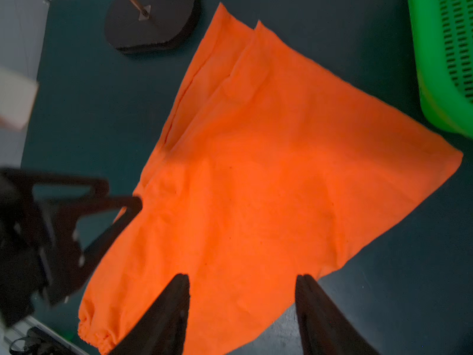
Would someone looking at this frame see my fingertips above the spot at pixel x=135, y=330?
Yep.
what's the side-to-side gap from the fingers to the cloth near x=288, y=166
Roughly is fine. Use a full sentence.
I need to move sideways to line up with the cloth, and the move is 3 inches to the right.
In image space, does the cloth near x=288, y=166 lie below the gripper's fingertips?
Nope.
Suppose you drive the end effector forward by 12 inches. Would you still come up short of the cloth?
nope
